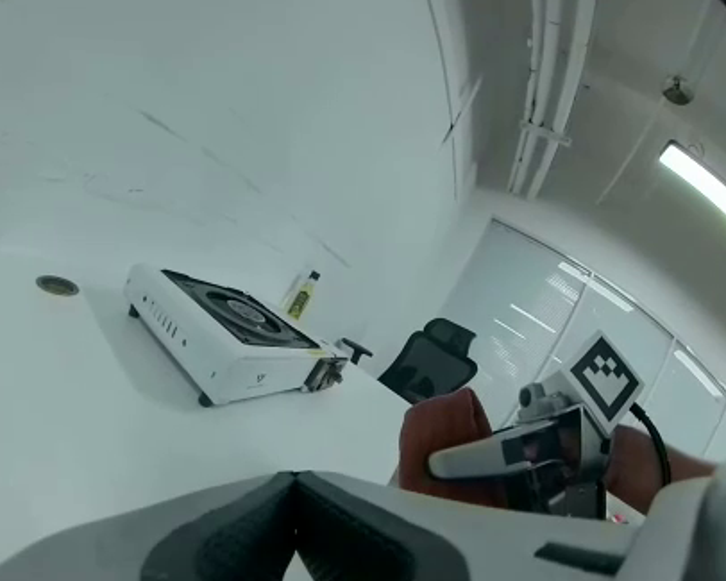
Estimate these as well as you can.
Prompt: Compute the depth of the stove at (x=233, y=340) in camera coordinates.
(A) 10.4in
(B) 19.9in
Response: A

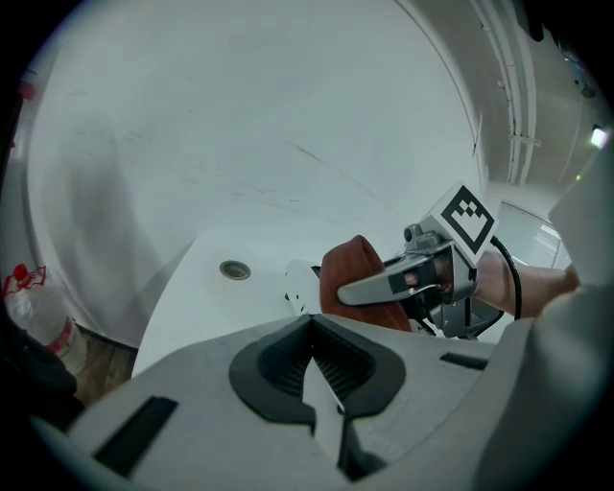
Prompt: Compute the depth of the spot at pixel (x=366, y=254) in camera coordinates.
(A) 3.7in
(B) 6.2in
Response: B

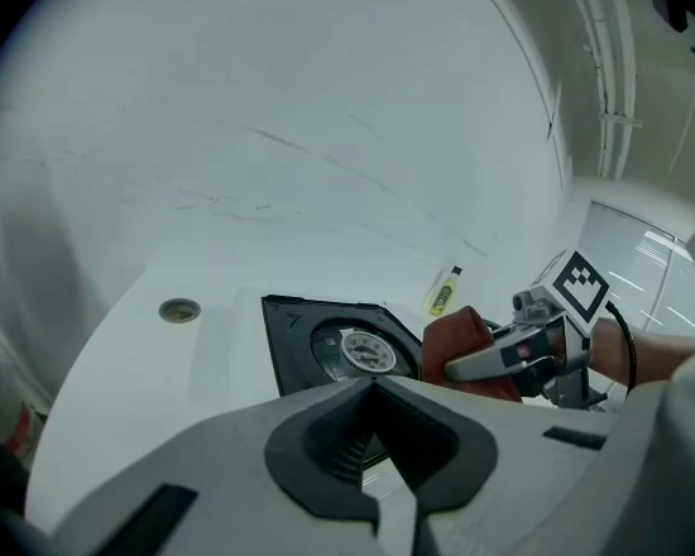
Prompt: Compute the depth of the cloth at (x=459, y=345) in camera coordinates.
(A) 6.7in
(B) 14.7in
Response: A

